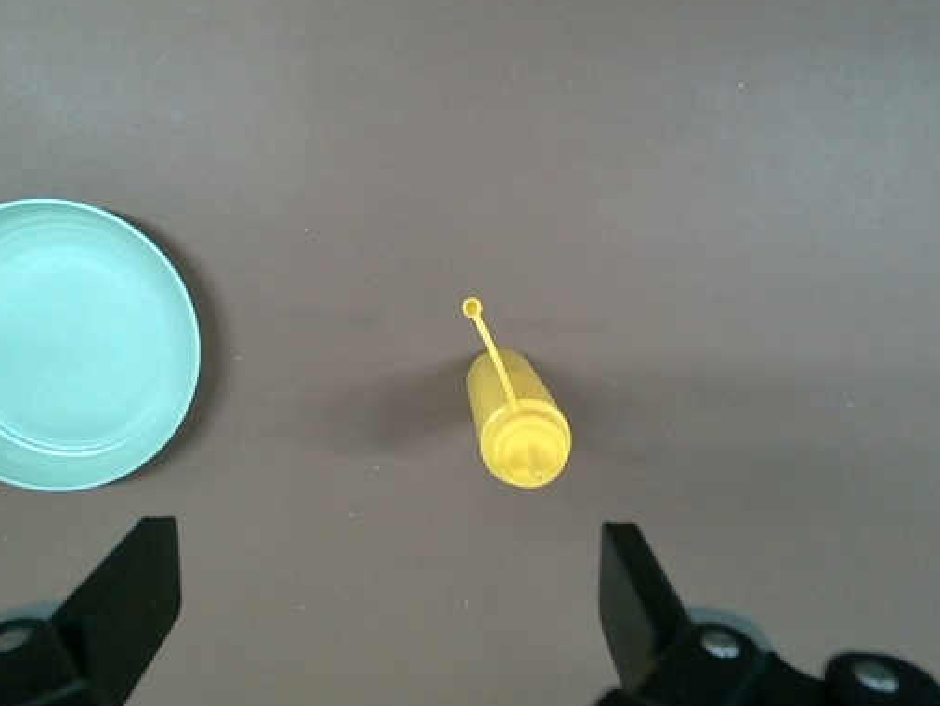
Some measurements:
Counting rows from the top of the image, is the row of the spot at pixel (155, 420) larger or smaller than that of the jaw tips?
Smaller.
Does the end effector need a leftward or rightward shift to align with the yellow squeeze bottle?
Right.
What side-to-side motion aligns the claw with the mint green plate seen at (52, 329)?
257 mm to the left.
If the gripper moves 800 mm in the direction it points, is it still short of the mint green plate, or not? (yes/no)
No.
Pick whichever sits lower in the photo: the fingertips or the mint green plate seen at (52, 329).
The fingertips.
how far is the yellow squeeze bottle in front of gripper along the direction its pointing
198 mm.
